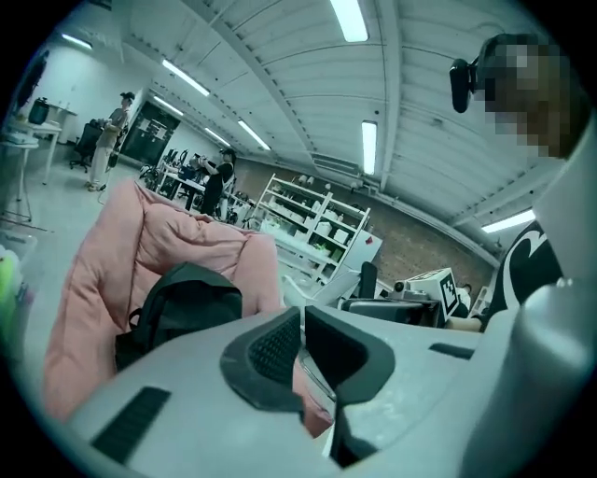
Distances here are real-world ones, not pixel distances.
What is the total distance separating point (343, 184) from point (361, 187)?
579mm

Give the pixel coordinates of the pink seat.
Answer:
(104, 272)

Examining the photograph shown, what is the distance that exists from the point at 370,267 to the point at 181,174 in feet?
9.571

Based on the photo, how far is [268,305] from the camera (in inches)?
18.38

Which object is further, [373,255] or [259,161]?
[259,161]

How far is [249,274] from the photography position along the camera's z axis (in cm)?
51.9

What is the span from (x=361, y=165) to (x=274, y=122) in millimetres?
2412

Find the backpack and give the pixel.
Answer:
(182, 303)

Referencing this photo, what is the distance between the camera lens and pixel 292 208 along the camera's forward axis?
392.3 cm

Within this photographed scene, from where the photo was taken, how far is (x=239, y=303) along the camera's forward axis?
339mm

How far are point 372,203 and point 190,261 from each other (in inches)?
156.58

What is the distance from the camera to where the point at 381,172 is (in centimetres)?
279.1

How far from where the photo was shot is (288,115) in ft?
7.537

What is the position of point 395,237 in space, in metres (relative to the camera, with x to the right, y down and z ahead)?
(2.410, -0.022, 3.192)

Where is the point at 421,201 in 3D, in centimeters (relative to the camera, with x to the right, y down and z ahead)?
(299.6, -93.3, 283.3)

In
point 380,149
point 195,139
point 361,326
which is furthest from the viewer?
point 195,139

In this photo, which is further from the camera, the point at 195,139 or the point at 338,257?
the point at 195,139

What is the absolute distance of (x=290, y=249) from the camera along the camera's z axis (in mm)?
1420

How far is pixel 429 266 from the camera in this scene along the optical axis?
2773mm
